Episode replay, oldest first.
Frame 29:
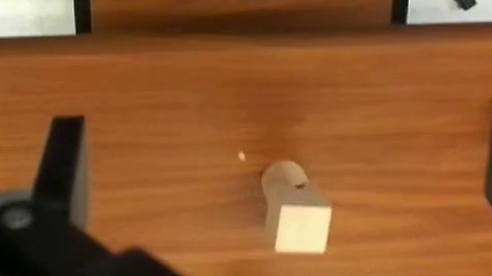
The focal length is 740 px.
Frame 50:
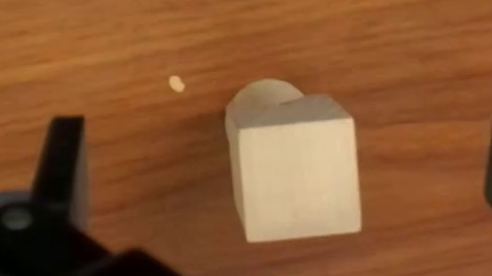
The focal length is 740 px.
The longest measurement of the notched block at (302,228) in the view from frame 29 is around 6.0 centimetres.
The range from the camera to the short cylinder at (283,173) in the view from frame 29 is 47.7 centimetres.
